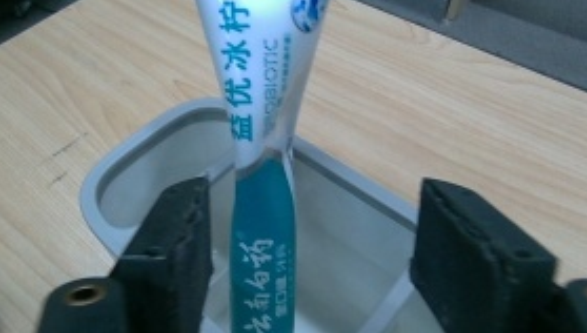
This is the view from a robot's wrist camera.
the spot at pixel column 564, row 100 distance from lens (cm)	35.7
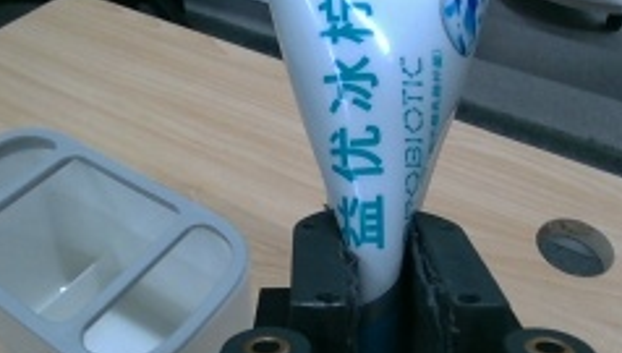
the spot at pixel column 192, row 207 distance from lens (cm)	23.6
